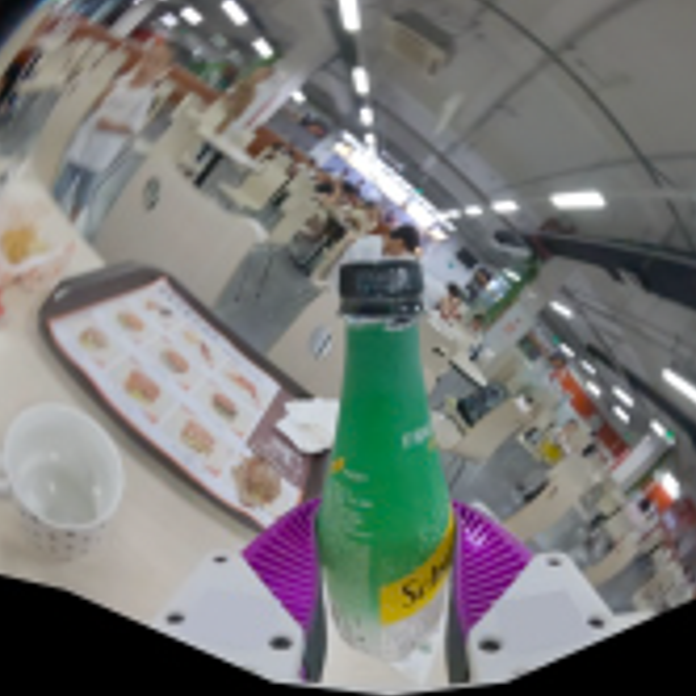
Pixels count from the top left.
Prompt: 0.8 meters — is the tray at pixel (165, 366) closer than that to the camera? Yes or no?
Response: yes

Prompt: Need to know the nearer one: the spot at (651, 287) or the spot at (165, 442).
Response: the spot at (165, 442)

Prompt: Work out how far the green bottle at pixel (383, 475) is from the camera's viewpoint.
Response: approximately 0.1 meters

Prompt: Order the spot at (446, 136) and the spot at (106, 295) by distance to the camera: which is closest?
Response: the spot at (106, 295)

